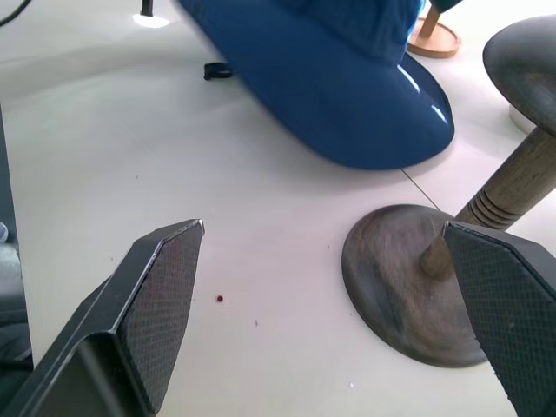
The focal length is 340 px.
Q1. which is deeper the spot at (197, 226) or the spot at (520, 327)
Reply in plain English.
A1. Comparing the spot at (520, 327) and the spot at (197, 226), the more distant object is the spot at (197, 226).

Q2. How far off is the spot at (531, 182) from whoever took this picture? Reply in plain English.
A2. From the lens, the spot at (531, 182) is about 6.8 inches away.

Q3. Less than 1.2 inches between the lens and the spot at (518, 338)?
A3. nope

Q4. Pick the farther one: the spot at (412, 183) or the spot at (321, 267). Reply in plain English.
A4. In terms of distance to the camera, between the spot at (412, 183) and the spot at (321, 267) the larger belongs to the spot at (412, 183).

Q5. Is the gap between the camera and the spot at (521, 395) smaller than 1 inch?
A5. nope

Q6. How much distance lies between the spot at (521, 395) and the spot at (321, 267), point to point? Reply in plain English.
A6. Taking depth into account, the spot at (521, 395) and the spot at (321, 267) are 8.3 inches apart.

